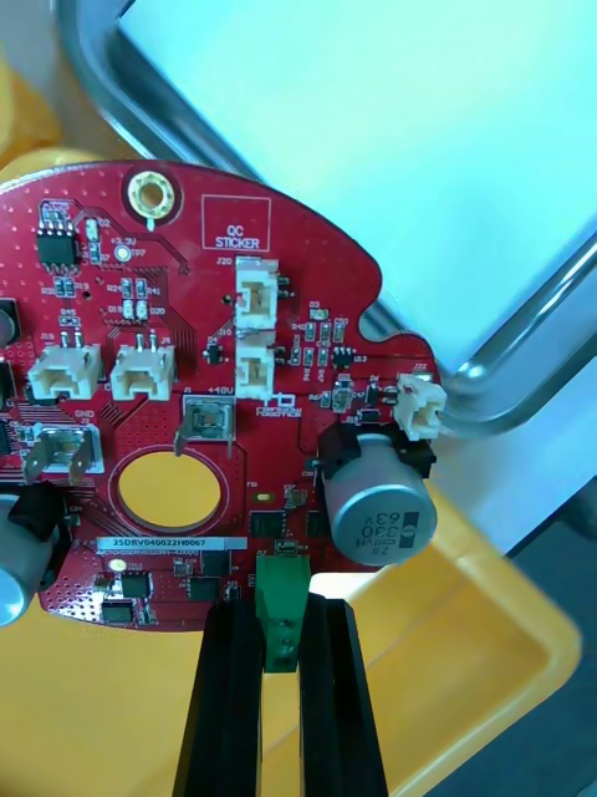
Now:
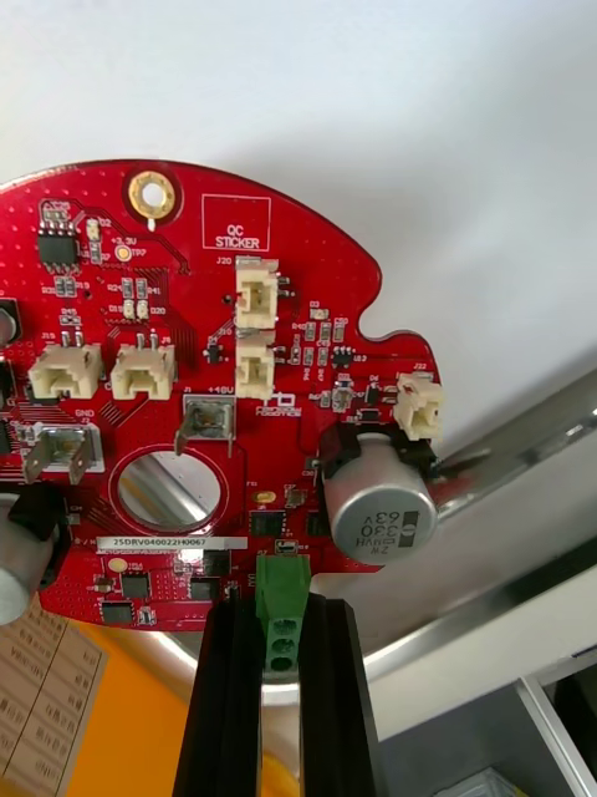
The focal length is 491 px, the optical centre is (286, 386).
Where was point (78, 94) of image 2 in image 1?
[345, 114]
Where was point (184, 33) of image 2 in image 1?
[391, 78]
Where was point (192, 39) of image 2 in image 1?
[395, 80]
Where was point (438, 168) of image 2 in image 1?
[515, 116]
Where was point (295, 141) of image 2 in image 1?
[446, 117]
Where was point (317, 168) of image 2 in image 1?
[458, 128]
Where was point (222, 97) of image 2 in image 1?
[410, 103]
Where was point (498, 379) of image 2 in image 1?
[567, 224]
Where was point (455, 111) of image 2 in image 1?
[518, 87]
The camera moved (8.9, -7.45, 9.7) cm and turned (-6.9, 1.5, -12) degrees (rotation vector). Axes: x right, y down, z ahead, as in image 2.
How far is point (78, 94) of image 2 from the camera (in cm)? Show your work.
Match in image 1: (345, 114)
Lens distortion: small
Corrected for the turn = (345, 114) rotated by (6.9, -1.5, 12) degrees = (402, 52)
Parallax in x = 402 − 78 = 324 px
Pixels from centre = 402 − 286 = 116 px
Depth = (focal length × move right − pixels from centre × move ahead) / parallax = (491 × 8.9 − 116 × 9.7) / 324 = (4369.9 − 1125.2) / 324 = 3244.7 / 324 = 10.0 cm
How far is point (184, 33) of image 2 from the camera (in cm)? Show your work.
Match in image 1: (391, 78)
Lens distortion: small
Corrected for the turn = (391, 78) rotated by (6.9, -1.5, 12) degrees = (459, 22)
Parallax in x = 459 − 184 = 275 px
Pixels from centre = 459 − 286 = 173 px
Depth = (focal length × move right − pixels from centre × move ahead) / parallax = (491 × 8.9 − 173 × 9.7) / 275 = (4369.9 − 1678.1) / 275 = 2691.8 / 275 = 9.8 cm
